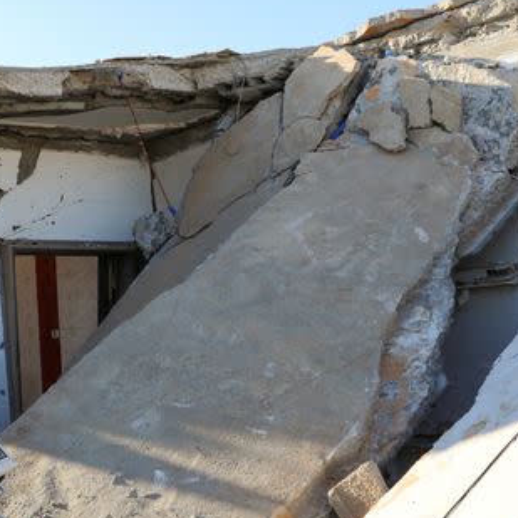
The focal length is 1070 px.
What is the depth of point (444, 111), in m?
5.855
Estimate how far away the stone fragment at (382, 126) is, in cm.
584.8
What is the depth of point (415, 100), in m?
5.879
